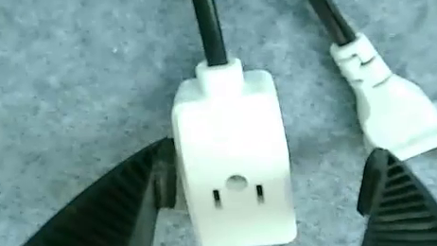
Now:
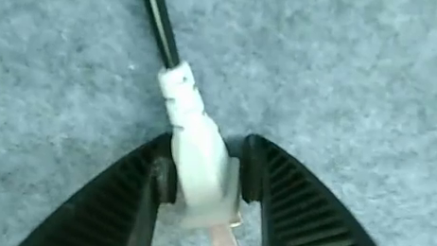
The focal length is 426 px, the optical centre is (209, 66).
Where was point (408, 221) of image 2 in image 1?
out of view
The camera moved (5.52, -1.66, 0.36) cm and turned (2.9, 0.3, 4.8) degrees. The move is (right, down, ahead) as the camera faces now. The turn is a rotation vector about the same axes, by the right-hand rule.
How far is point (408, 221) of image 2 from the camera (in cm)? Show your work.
In image 1: out of view, so can't triangulate
Depth ≈ 13.0 cm
